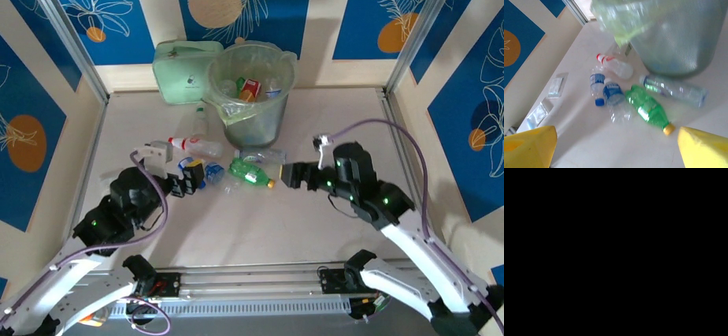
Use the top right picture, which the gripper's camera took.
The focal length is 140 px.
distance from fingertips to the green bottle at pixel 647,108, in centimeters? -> 27.2 cm
